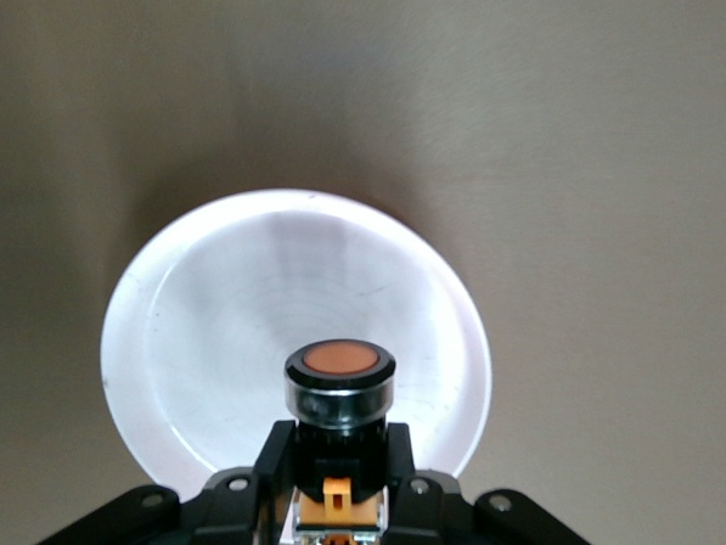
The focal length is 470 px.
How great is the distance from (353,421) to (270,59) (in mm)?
156

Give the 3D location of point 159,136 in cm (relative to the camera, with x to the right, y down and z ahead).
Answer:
(-9.2, -6.2, 21.6)

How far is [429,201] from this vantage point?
0.714 feet

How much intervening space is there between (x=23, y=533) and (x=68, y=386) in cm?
10.6

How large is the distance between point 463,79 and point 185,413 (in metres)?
0.214

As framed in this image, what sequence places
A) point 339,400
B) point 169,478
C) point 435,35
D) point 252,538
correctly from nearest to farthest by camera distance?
point 252,538 → point 339,400 → point 435,35 → point 169,478

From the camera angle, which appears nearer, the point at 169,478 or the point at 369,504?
the point at 369,504

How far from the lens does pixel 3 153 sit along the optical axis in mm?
222

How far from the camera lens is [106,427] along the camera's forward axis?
0.257 metres

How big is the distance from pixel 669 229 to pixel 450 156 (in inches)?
4.29

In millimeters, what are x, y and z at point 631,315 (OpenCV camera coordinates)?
(133, 21, 227)

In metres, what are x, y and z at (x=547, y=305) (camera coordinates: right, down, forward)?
(0.091, 0.016, 0.228)

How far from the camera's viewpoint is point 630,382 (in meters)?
0.236

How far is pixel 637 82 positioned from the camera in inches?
7.88

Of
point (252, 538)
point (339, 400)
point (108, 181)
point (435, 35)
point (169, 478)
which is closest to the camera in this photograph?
point (252, 538)

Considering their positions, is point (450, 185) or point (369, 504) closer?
point (369, 504)

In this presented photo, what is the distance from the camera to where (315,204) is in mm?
207

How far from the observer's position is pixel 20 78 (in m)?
0.213

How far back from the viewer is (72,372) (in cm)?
24.9

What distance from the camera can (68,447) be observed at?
0.857ft

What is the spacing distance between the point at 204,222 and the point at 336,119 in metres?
0.074

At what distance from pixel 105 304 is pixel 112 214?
0.153 feet

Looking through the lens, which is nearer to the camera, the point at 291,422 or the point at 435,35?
the point at 291,422
